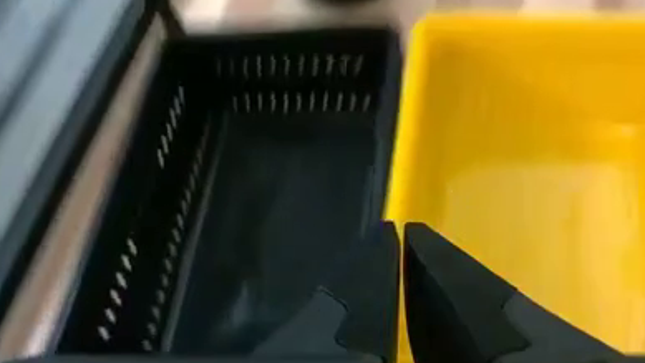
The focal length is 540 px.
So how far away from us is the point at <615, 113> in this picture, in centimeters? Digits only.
22.4
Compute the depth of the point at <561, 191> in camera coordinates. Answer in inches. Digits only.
9.4
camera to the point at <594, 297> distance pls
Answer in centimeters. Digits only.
21.4
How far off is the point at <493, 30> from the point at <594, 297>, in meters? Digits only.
0.115
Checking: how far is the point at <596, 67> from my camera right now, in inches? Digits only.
8.1
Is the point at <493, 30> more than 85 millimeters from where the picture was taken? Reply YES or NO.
YES
